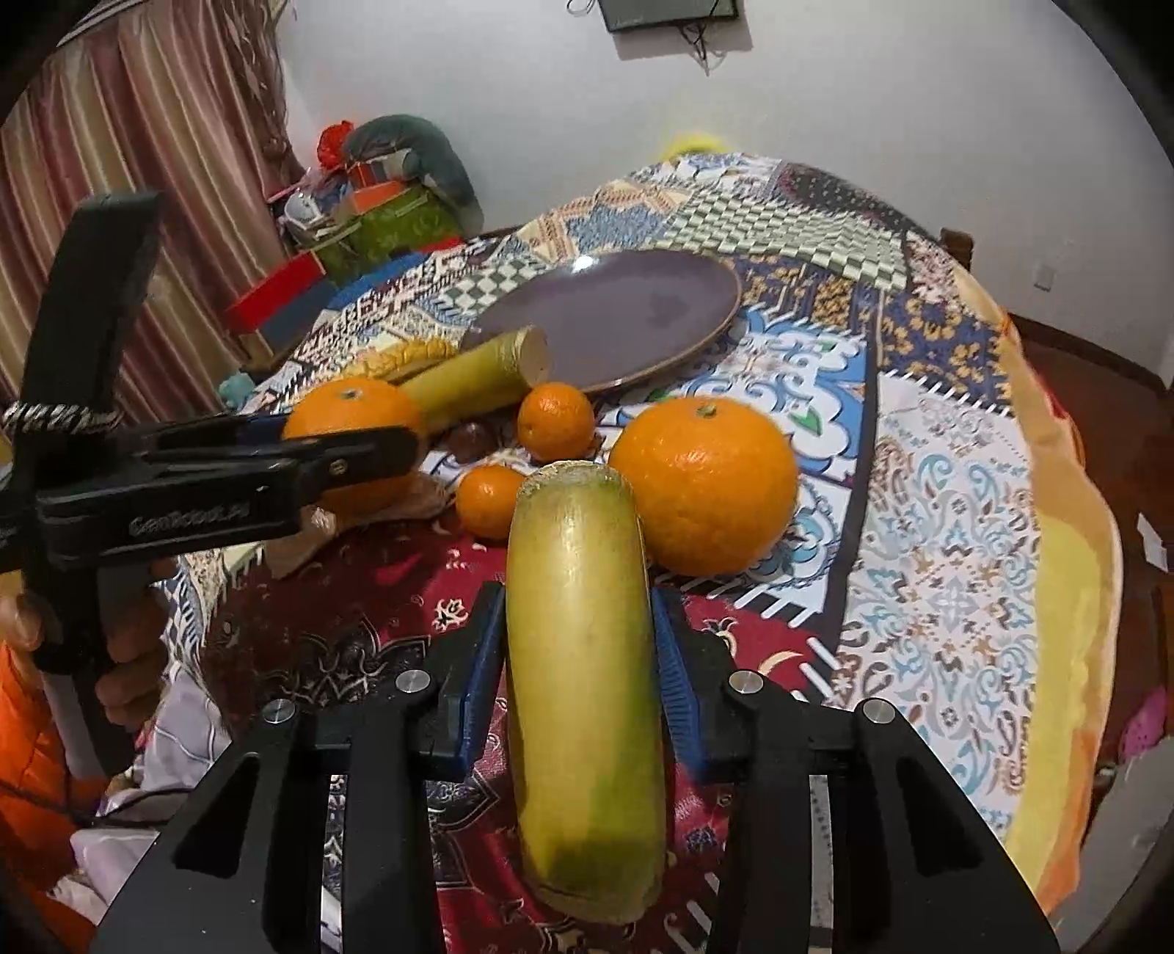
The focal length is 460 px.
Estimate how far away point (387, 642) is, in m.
0.153
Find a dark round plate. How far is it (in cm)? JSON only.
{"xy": [617, 316], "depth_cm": 29.9}
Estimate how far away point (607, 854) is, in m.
0.071
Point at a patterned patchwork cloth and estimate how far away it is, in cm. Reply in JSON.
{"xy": [910, 577], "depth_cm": 14.1}
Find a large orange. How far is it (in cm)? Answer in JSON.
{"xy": [711, 472], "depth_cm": 13.0}
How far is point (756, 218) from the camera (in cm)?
42.6
